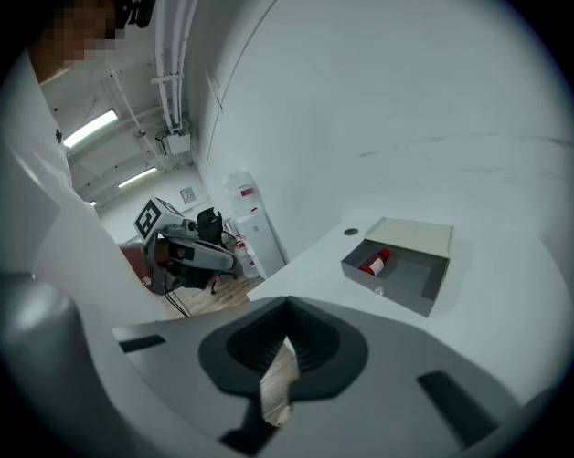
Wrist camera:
Operator: Determine whether the bottle at (376, 261) is located at a distance greater than 20 cm from the camera.
[1] No
[2] Yes
Robot: [2]
Operator: If you measured from the camera, would the surface at (391, 202) or the surface at (367, 195) be closer?
[1] the surface at (367, 195)
[2] the surface at (391, 202)
Robot: [2]
Operator: Need to know the nearer one: the surface at (285, 275) or the surface at (244, 218).
[1] the surface at (244, 218)
[2] the surface at (285, 275)
Robot: [2]
Operator: which is nearer, the surface at (358, 275) or the surface at (294, 180)
[1] the surface at (294, 180)
[2] the surface at (358, 275)
Robot: [2]
Operator: Please determine how far apart the surface at (294, 180) and the surface at (244, 218) are.
[1] 46 cm
[2] 30 cm
[3] 70 cm
Robot: [3]
Operator: Say the depth of the surface at (249, 221).
[1] 133 cm
[2] 78 cm
[3] 27 cm
[4] 46 cm
Robot: [1]
